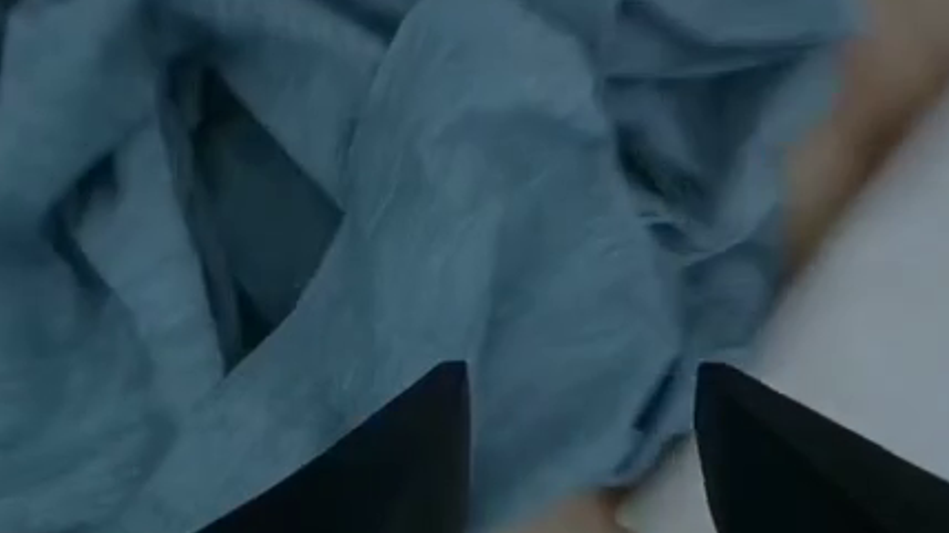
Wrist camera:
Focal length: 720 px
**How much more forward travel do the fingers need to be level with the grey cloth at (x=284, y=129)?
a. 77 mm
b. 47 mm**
a

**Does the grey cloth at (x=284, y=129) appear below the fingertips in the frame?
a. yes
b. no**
b

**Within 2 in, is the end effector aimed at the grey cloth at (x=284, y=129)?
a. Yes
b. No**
b

